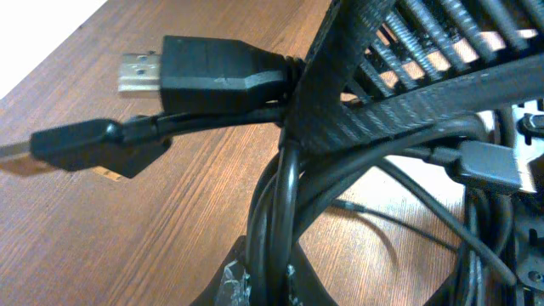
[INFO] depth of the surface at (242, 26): 498 mm.
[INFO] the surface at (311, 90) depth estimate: 68 mm.
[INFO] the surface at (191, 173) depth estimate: 354 mm.
